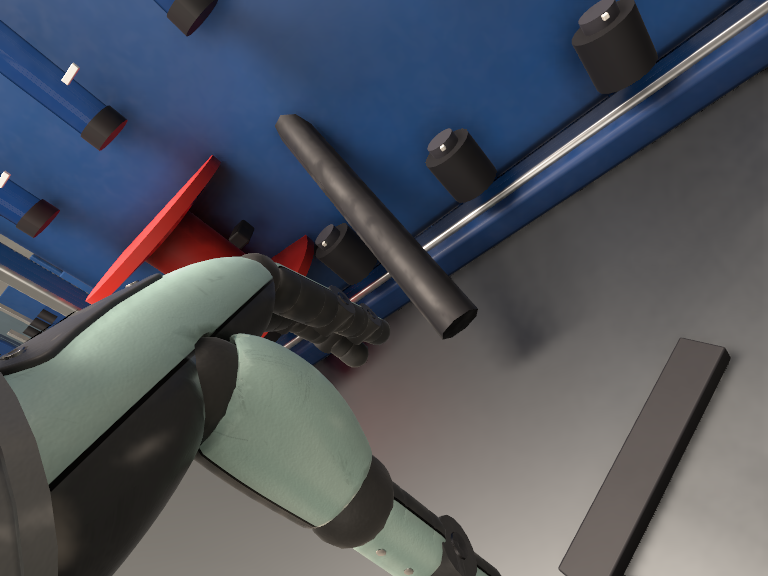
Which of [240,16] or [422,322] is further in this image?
[422,322]

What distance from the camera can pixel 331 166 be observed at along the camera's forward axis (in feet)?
1.823

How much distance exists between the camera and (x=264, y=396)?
0.243ft

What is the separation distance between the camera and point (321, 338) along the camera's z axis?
17.5 cm

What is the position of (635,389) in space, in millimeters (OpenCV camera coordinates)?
(230, 93, 399)

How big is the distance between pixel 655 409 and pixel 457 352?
0.260m

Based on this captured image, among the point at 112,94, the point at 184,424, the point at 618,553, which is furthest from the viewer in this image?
the point at 112,94

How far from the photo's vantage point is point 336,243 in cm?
65.3

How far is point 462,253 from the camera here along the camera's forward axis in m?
0.671

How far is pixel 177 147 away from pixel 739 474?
0.728m

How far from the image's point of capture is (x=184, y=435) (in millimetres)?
64

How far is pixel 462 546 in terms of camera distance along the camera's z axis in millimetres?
101

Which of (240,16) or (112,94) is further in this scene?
(112,94)

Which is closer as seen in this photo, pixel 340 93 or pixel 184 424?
pixel 184 424

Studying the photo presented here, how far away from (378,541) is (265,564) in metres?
0.623

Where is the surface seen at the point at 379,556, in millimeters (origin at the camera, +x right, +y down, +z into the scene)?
(-1, 56, 91)

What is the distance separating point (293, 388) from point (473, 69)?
23.71 inches

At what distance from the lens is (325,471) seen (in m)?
0.079

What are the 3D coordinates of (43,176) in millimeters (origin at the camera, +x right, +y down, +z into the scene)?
(-517, -169, 662)

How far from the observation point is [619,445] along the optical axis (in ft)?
1.244

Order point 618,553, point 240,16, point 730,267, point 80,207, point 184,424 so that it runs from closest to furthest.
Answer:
1. point 184,424
2. point 618,553
3. point 730,267
4. point 240,16
5. point 80,207

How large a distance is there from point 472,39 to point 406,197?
0.766 feet

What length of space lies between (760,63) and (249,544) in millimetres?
914
